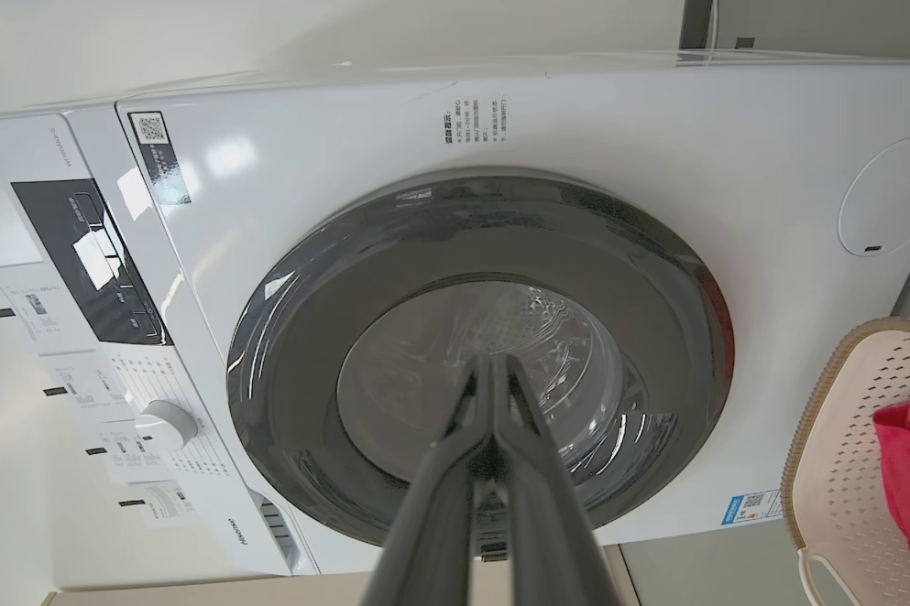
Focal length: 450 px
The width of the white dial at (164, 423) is 0.056m.
